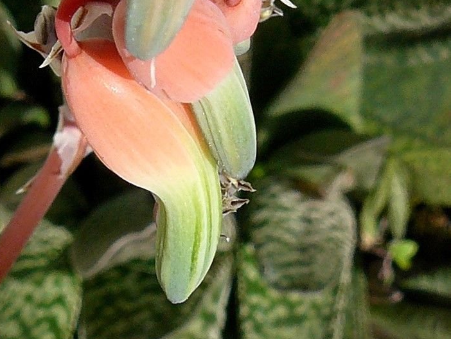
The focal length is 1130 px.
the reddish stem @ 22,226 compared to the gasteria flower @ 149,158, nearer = the gasteria flower
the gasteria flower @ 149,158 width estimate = 1.0cm
